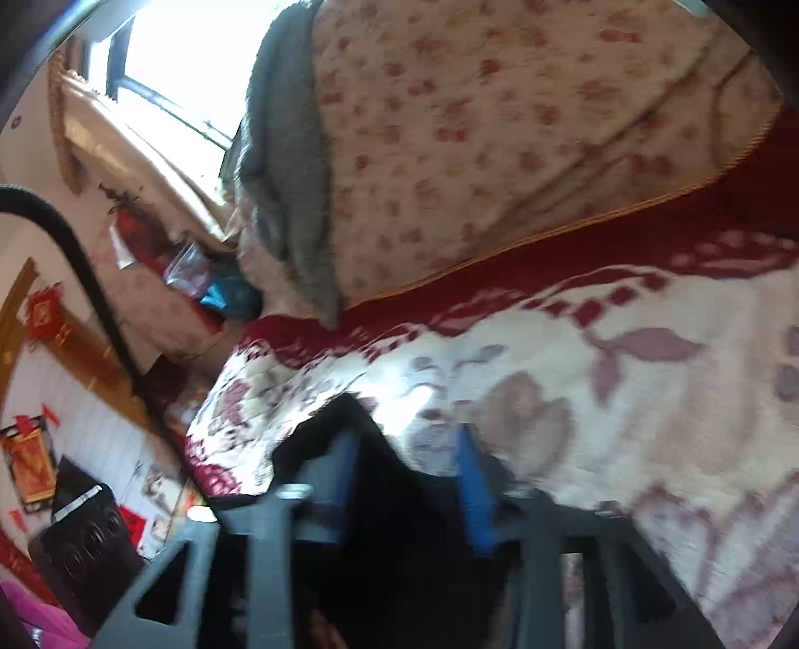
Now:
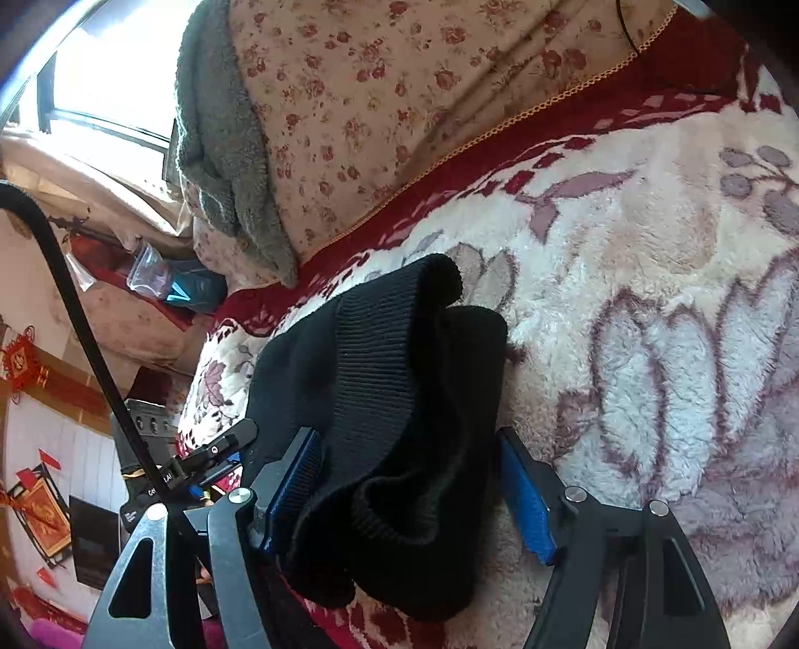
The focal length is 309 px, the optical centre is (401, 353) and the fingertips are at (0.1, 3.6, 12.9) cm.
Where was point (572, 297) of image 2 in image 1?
[612, 480]
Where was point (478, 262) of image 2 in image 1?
[534, 402]
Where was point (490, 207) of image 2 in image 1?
[556, 336]
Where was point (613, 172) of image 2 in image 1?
[684, 339]
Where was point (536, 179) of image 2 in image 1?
[608, 318]
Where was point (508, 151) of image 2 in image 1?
[579, 261]
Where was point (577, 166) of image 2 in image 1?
[650, 314]
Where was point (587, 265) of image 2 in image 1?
[635, 453]
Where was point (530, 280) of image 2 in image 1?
[580, 447]
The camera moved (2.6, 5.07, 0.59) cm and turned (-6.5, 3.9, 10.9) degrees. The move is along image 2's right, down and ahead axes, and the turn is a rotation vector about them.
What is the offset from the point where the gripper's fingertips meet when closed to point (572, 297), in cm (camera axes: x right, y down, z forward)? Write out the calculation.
In image 1: (612, 480)
Lens distortion: too large to triangulate
Depth ≈ 11.6 cm
Right of the camera ≈ 7.3 cm
Down from the camera ≈ -2.4 cm
Offset = (right, down, depth) - fingertips = (7.3, -2.4, 11.6) - (0.1, 3.6, 12.9) = (7.2, -6.0, -1.3) cm
If I closed now, would that point be between the fingertips? no
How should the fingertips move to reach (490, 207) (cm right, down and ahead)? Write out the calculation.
In image 1: (556, 336)
Lens distortion: too large to triangulate
Depth ≈ 19.6 cm
Right of the camera ≈ 6.3 cm
Down from the camera ≈ -10.5 cm
Offset = (right, down, depth) - fingertips = (6.3, -10.5, 19.6) - (0.1, 3.6, 12.9) = (6.2, -14.1, 6.7) cm
If I closed now, would that point be between the fingertips? no
